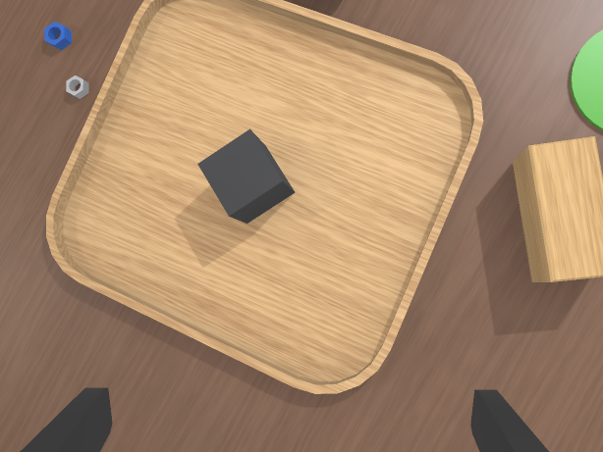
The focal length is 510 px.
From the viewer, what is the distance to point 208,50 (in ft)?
1.43

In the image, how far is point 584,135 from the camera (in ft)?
1.24

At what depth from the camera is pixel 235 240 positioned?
16.29 inches

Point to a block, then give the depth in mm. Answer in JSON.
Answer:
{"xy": [565, 212], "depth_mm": 327}

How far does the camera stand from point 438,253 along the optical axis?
38.7 centimetres

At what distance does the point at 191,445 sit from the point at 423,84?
338 mm

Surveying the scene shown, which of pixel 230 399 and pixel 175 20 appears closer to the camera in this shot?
pixel 230 399

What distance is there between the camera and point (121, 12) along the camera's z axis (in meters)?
0.46

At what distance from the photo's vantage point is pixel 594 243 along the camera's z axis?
322 millimetres

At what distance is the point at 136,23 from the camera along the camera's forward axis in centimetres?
43.8

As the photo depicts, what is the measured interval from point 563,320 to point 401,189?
0.15 meters

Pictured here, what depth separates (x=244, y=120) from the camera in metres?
0.42

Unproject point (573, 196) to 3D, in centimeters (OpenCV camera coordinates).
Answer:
(17.7, -1.9, 32.7)

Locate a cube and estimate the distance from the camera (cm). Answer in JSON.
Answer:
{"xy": [246, 177], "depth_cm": 36.9}

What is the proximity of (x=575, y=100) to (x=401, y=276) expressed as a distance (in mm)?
187

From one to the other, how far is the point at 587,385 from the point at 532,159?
0.552 feet

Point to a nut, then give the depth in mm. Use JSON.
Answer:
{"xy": [73, 85], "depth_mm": 456}

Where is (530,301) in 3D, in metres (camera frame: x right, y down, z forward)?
(0.169, 0.056, 0.371)

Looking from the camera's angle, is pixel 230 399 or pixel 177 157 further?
pixel 177 157

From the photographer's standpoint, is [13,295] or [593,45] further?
[13,295]

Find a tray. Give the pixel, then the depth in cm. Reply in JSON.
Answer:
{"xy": [333, 140], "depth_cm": 40.8}
